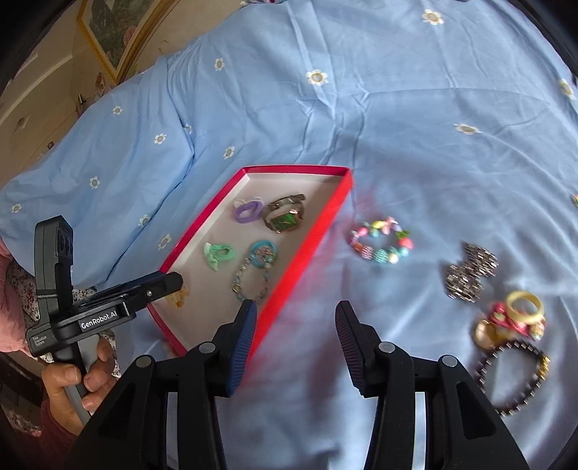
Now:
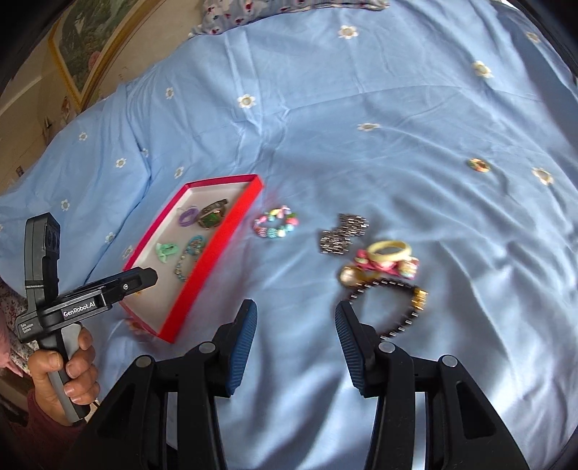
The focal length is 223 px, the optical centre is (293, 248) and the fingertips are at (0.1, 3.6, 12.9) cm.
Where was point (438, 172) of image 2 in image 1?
[552, 206]
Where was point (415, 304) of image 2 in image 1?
[540, 373]
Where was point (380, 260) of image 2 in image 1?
[519, 319]
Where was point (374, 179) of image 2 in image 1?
[496, 203]
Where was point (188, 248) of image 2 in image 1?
[251, 257]
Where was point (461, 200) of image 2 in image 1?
[574, 248]
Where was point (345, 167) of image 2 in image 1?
[461, 179]
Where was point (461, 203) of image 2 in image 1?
[575, 252]
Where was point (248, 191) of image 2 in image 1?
[340, 189]
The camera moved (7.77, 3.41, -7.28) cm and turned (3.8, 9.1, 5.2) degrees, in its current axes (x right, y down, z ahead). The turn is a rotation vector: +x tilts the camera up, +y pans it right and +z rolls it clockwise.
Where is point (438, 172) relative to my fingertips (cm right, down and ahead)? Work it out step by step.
Same point in image 1: (552, 206)
Lens distortion: too large to triangulate
Depth by eye ≈ 22.8 cm
Right of the camera ≈ 18.5 cm
Down from the camera ≈ -9.7 cm
Offset = (right, down, depth) - fingertips = (18.5, -9.7, 22.8) - (0.1, 3.6, 12.9) = (18.4, -13.3, 9.9) cm
Between the fingers? no
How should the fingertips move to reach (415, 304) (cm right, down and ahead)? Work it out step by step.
Same point in image 1: (540, 373)
Lens distortion: too large to triangulate
Depth by eye ≈ 15.3 cm
Right of the camera ≈ 9.6 cm
Down from the camera ≈ 4.4 cm
Offset = (right, down, depth) - fingertips = (9.6, 4.4, 15.3) - (0.1, 3.6, 12.9) = (9.5, 0.8, 2.4) cm
Between the fingers? no
